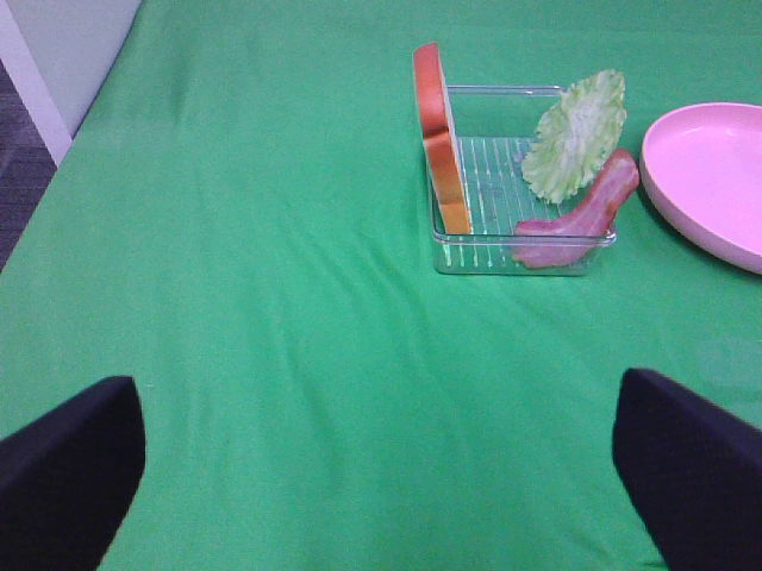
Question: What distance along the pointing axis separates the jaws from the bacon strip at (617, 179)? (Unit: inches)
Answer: About 12.4 in.

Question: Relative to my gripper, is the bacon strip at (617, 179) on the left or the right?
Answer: It's right for the bacon strip at (617, 179).

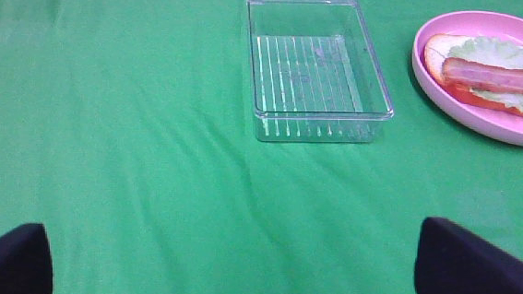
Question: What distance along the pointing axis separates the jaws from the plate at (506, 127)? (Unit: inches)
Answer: About 12.6 in.

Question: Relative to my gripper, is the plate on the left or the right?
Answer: It's right for the plate.

